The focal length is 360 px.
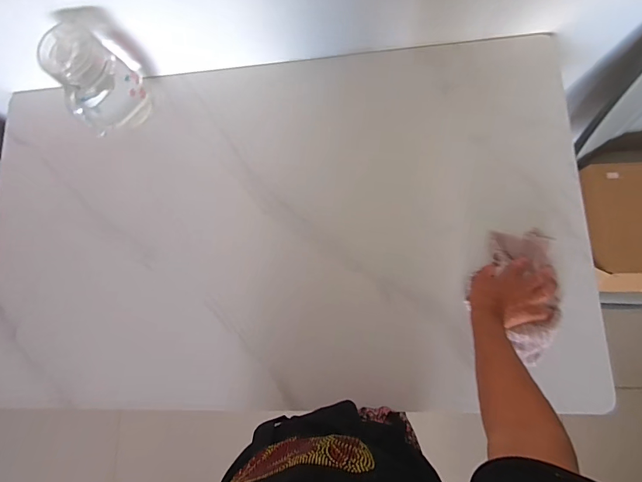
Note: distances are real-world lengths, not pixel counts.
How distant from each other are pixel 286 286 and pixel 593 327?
20.97 inches

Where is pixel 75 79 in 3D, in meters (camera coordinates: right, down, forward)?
(-0.422, -0.277, 0.604)

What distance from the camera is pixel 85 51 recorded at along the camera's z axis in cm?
60.9

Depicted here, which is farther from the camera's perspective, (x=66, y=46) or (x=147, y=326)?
(x=147, y=326)

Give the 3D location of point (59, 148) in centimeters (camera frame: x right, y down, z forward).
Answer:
(-58.9, -20.9, 79.2)

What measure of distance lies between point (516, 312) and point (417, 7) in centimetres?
91.7

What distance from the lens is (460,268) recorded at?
68.6cm

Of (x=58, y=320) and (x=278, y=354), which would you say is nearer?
(x=278, y=354)

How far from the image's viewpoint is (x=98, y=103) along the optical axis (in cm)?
63.7

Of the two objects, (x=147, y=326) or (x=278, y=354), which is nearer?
(x=278, y=354)

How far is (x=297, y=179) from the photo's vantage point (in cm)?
72.9

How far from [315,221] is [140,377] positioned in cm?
49.4

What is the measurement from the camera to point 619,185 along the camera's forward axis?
2.798 feet

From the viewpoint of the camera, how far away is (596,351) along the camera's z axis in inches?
24.99

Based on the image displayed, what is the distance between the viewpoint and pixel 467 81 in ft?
2.361

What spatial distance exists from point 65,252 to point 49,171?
18.6 centimetres

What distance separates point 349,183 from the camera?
0.708m

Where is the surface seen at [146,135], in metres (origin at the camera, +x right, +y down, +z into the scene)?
(-0.377, -0.228, 0.769)

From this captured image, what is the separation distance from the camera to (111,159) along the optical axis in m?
0.758

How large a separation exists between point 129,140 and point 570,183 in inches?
34.37

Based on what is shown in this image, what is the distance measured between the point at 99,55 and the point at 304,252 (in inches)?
19.84
